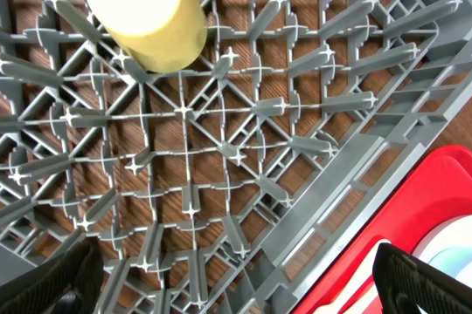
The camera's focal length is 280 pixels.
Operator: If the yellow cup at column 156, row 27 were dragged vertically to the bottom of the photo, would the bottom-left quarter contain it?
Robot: Yes
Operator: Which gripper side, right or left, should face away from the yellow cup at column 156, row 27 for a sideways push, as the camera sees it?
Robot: Right
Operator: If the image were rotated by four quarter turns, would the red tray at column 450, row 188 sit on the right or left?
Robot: Right
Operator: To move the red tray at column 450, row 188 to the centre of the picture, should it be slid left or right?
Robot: Left
